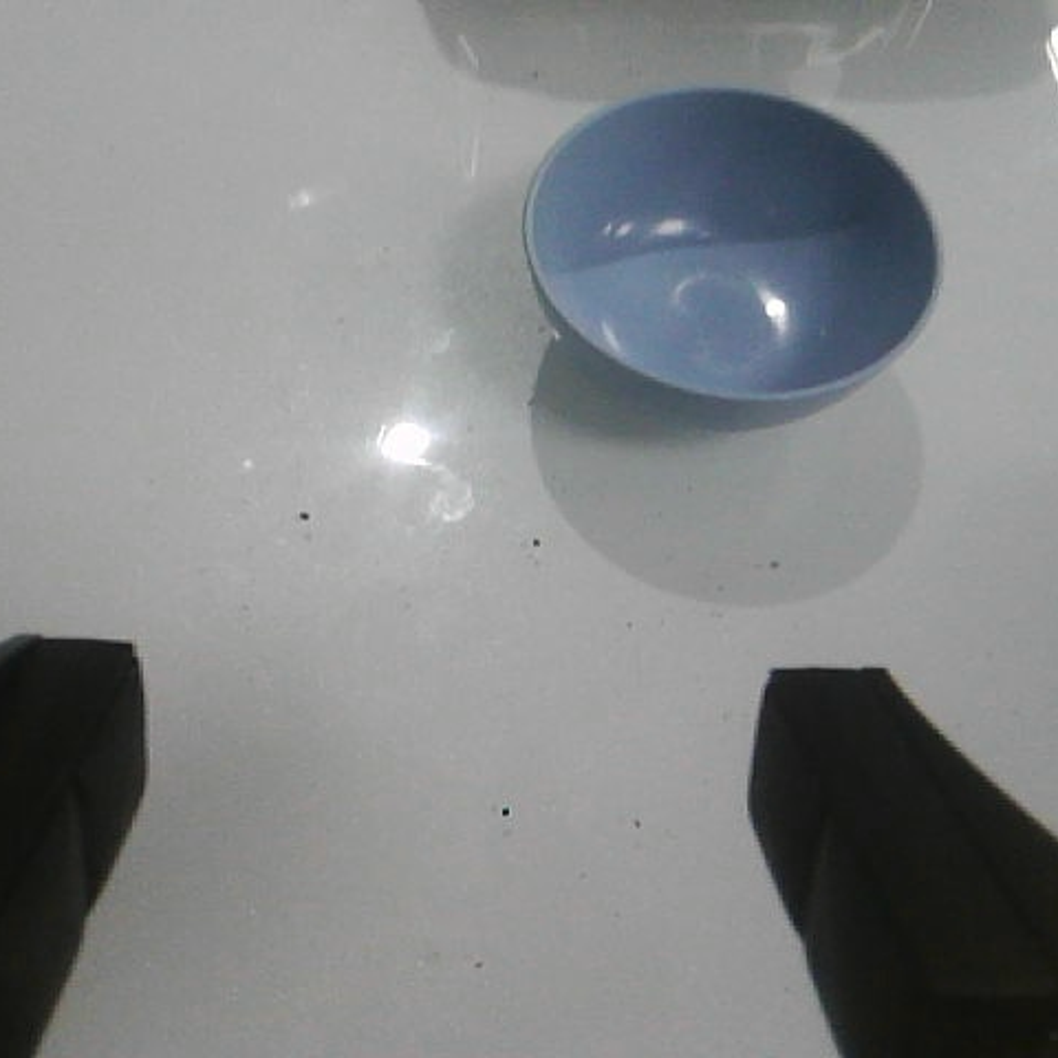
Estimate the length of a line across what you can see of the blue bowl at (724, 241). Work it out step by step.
True span ≈ 13.2 cm
Edge pixels: (541, 166), (917, 319)
Apparent span = √((917 - 541)² + (319 - 166)²) = 406 px
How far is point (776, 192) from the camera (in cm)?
40.3
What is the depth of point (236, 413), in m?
0.383
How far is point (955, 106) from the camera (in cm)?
46.1
